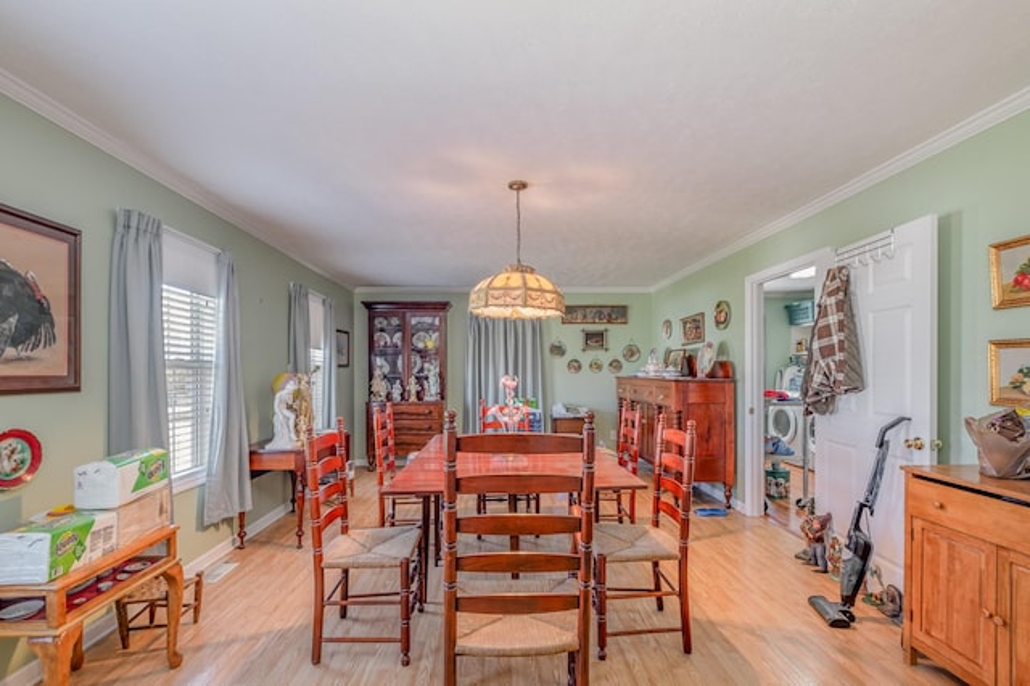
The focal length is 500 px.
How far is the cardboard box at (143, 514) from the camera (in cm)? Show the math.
Edges: (167, 482), (118, 547)
Physical size ≈ 34.5 cm
Size in the image = √((167 - 118)² + (547 - 482)²) = 81 px
Distance from the camera = focal length × physical size / size in the image = 500 × 34.5 / 81 = 213.0 cm
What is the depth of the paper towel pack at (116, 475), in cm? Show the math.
Edges: (73, 493), (170, 467)
Physical size ≈ 39.8 cm
Size in the image = √((170 - 73)² + (493 - 467)²) = 100 px
Distance from the camera = focal length × physical size / size in the image = 500 × 39.8 / 100 = 199.0 cm
